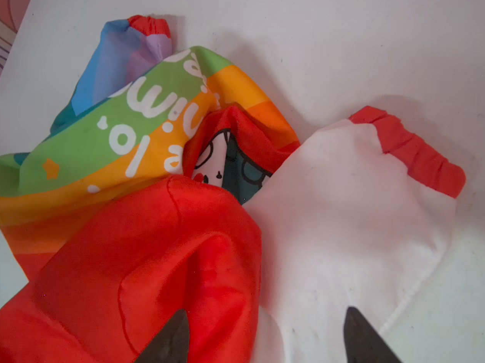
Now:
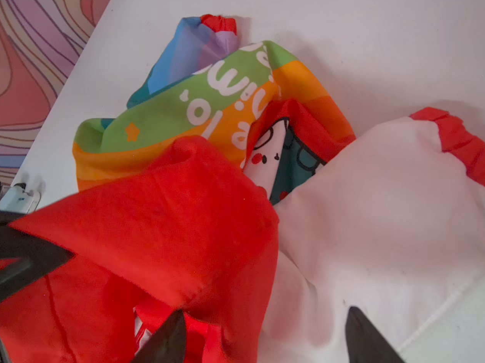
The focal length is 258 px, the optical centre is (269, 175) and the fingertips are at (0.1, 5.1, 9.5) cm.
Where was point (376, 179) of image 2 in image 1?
[320, 190]
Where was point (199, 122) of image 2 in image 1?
[125, 151]
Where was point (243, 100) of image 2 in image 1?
[172, 120]
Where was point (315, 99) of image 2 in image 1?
[255, 106]
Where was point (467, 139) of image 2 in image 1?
[407, 138]
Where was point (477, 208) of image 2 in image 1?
[420, 208]
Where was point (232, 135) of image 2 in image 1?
[164, 161]
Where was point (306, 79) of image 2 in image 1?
[244, 85]
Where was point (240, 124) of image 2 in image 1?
[170, 148]
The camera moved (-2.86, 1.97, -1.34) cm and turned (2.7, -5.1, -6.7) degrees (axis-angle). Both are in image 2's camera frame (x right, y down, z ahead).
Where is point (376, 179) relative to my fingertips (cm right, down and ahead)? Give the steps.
In image 1: (320, 190)
Lens distortion: small
Without the rotation = (320, 190) rotated by (-2.7, 5.1, 6.7) degrees = (342, 210)
Shift in x = 342 - 376 = -34 px
Pixels from centre = 342 - 269 = 73 px
Depth = (focal length * move right - pixels from centre * move ahead) / shift = (258 * (-2.86) - 73 * (-1.34)) / (-34) = (-737.88 - (-97.82)) / (-34) = -640.06 / (-34) = 18.8 cm
Right of the camera = (x - centre x) * depth / focal length = (376 - 269) * 18.8 / 258 = 7.8 cm
Down from the camera = (y - centre y) * depth / focal length = (179 - 175) * 18.8 / 258 = 0.3 cm
From the fingertips = (right, down, depth) - fingertips = (7.8, 0.3, 18.8) - (0.1, 5.1, 9.5) = (7.7, -4.8, 9.3) cm
Is that point where the fingertips would close? no
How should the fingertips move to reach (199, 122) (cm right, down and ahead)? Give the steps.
In image 1: (125, 151)
Lens distortion: small
Without the rotation = (125, 151) rotated by (-2.7, 5.1, 6.7) degrees = (157, 149)
Shift in x = 157 - 199 = -42 px
Pixels from centre = 157 - 269 = -112 px
Depth = (focal length * move right - pixels from centre * move ahead) / shift = (258 * (-2.86) - (-112) * (-1.34)) / (-42) = (-737.88 - 150.08) / (-42) = -887.96 / (-42) = 21.1 cm
Right of the camera ~ -5.7 cm
Down from the camera ~ -4.1 cm
From the fingertips = (right, down, depth) - fingertips = (-5.7, -4.1, 21.1) - (0.1, 5.1, 9.5) = (-5.8, -9.2, 11.6) cm
Is that point where the fingertips would close? no
